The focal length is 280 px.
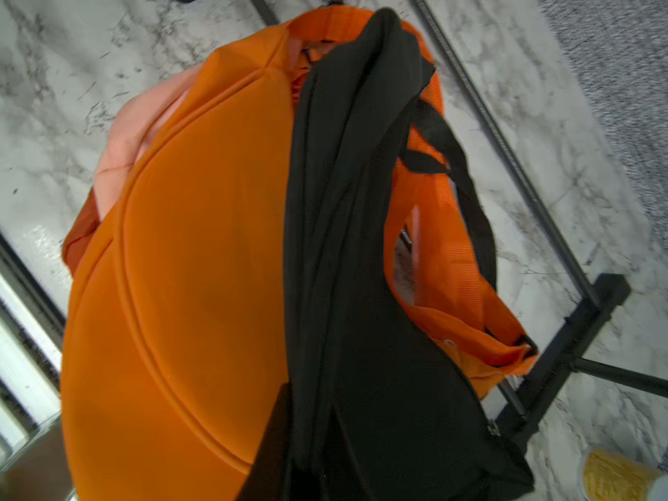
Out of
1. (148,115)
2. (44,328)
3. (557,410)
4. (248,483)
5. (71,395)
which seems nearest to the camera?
(248,483)

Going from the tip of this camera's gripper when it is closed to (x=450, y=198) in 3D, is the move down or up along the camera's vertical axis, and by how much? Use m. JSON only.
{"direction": "up", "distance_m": 0.094}

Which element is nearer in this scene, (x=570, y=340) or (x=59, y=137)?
(x=59, y=137)

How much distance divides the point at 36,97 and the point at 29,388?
0.716ft

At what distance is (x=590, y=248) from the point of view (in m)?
0.461

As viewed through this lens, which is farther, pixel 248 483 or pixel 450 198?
pixel 450 198

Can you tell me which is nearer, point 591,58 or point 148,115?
point 148,115

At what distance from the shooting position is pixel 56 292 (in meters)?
0.205

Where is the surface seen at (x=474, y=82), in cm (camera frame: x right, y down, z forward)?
(19.2, -21.6, 40.2)

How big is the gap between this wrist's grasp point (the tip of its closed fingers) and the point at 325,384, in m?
0.030

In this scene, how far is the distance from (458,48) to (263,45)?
0.324 metres

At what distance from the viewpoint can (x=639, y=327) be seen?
19.11 inches

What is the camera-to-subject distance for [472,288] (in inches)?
10.30

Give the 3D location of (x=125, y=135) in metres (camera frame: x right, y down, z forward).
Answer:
(-0.132, -0.068, 0.164)

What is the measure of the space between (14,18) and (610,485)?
0.771m

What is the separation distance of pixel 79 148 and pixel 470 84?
17.97 inches

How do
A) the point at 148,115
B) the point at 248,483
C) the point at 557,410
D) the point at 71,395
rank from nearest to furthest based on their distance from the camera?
the point at 248,483, the point at 71,395, the point at 148,115, the point at 557,410

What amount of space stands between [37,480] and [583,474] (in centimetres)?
57.2

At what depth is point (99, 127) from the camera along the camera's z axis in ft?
0.732

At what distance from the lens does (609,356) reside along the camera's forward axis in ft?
1.485

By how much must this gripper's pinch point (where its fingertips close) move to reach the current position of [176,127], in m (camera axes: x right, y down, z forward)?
(-0.081, -0.114, 0.054)

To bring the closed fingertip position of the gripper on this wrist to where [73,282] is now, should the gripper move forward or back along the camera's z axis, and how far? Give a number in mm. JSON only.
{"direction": "forward", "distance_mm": 45}

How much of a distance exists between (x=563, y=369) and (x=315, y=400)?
0.445 m

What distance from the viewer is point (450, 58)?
0.383 meters

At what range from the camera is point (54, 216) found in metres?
0.207

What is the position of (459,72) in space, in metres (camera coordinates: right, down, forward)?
(0.166, -0.222, 0.389)

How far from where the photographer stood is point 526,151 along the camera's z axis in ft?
1.406
